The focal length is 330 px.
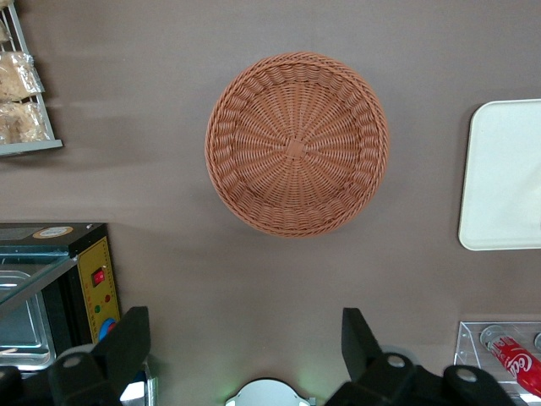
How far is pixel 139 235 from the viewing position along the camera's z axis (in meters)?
0.64

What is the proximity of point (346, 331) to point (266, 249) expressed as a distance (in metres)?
0.50

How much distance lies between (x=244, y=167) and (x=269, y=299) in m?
0.28

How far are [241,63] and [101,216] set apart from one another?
38.7 centimetres

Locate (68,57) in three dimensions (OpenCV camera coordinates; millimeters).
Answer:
(-347, -253, 552)

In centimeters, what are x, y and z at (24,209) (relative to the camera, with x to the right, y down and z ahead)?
(-48.2, 0.4, 63.1)

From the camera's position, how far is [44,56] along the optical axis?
0.55 m

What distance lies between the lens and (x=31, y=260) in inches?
20.44

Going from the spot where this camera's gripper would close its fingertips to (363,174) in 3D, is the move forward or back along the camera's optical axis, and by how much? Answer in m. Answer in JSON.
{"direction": "forward", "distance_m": 0.382}

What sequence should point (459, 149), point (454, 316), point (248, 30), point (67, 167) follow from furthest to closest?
point (454, 316)
point (67, 167)
point (459, 149)
point (248, 30)

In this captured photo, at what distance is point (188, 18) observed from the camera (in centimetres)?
52.7

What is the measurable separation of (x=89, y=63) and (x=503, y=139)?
71.7 centimetres

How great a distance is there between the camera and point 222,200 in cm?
55.2

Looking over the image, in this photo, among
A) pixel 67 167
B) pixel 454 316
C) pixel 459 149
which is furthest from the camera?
pixel 454 316

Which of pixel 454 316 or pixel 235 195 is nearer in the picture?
pixel 235 195

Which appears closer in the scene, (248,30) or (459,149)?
(248,30)

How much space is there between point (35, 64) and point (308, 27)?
46.5cm

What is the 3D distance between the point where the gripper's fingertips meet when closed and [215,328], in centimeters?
57.1

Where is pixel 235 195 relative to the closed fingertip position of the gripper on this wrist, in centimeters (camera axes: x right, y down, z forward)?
(-5.2, -7.2, 39.9)

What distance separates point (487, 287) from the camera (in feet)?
2.08

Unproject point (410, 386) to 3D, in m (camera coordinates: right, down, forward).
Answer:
(0.040, 0.053, 0.095)

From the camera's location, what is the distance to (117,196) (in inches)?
24.24

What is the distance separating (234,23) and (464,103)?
40.2 cm

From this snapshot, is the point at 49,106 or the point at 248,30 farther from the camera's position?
the point at 49,106

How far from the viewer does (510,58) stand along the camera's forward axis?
20.62 inches

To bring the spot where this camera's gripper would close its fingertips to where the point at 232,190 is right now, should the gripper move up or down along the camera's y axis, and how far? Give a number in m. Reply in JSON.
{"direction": "up", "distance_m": 0.081}

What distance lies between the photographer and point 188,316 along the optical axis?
68.1 centimetres
